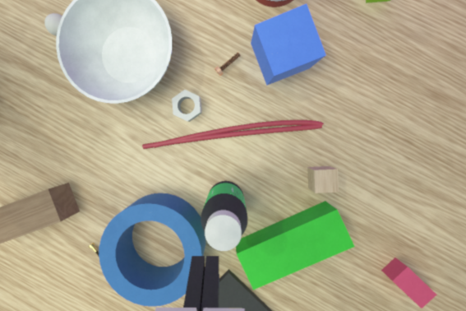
Can you confirm the jaws are lined up with the block at pixel x=323, y=179 to within 2 inches? Reply YES or NO. NO
Can you confirm the jaws are lined up with the nut at pixel x=180, y=99 to within 2 inches? Reply YES or NO. NO
Can you confirm the jaws are lined up with the block at pixel x=292, y=244 to within 2 inches? Reply YES or NO. NO
